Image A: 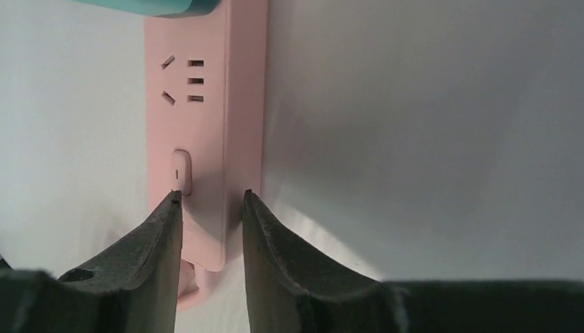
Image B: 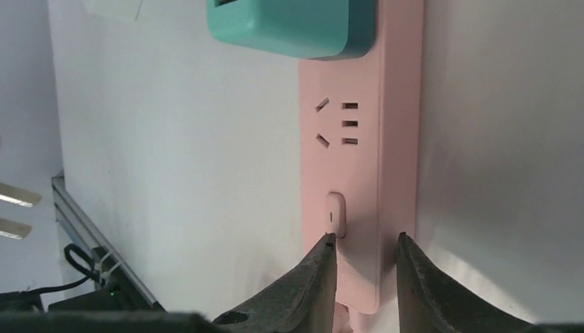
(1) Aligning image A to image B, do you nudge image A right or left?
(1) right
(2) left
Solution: (1)
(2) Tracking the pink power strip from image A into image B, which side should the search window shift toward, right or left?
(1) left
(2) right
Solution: (2)
